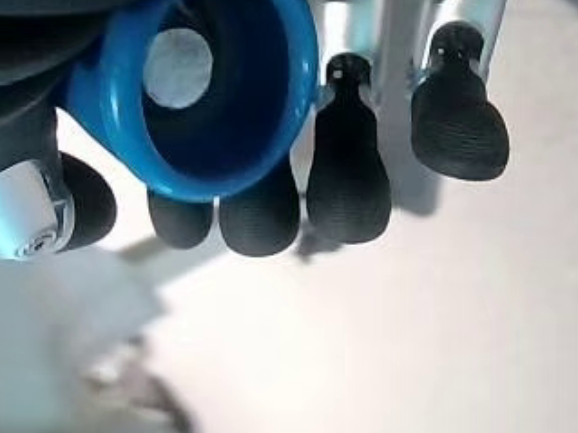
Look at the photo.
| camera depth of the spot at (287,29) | 9.0cm |
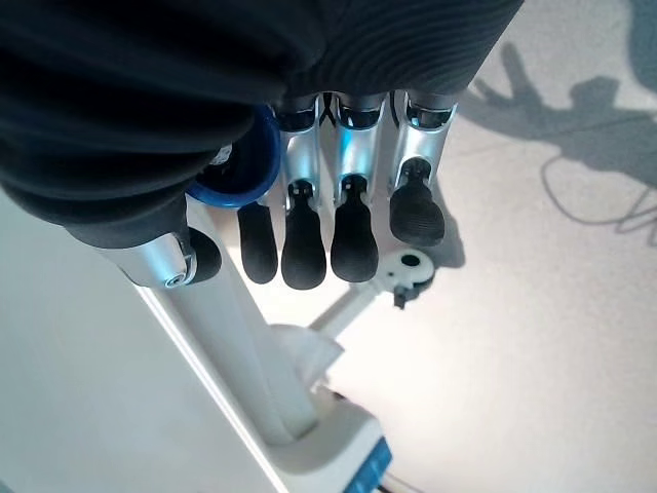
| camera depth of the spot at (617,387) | 58.2cm |
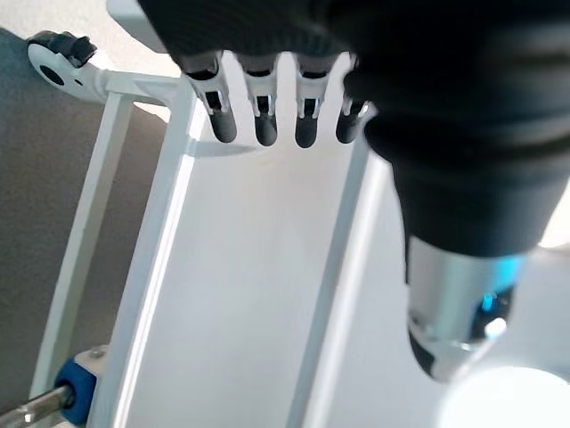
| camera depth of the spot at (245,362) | 18.7cm |
